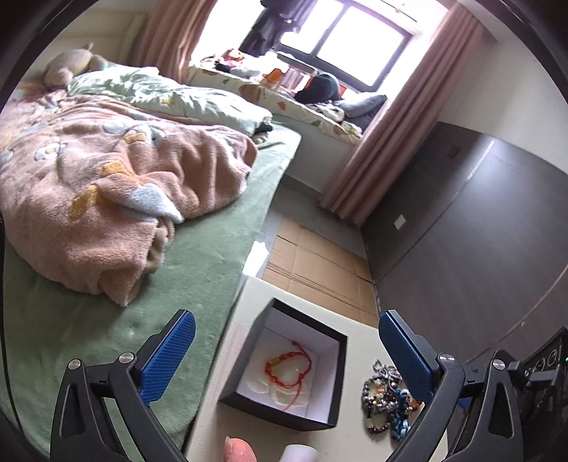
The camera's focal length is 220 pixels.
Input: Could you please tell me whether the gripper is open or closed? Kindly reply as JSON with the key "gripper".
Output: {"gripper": "open"}
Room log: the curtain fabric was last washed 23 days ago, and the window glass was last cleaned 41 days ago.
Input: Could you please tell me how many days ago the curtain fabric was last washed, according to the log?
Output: The curtain fabric was last washed 23 days ago.
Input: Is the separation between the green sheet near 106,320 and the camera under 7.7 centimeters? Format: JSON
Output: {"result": false}
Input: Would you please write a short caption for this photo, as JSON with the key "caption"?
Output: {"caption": "A gripper above a pale table beside a bed in a room with a bright window"}
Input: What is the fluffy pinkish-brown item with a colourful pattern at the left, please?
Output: A patterned blanket
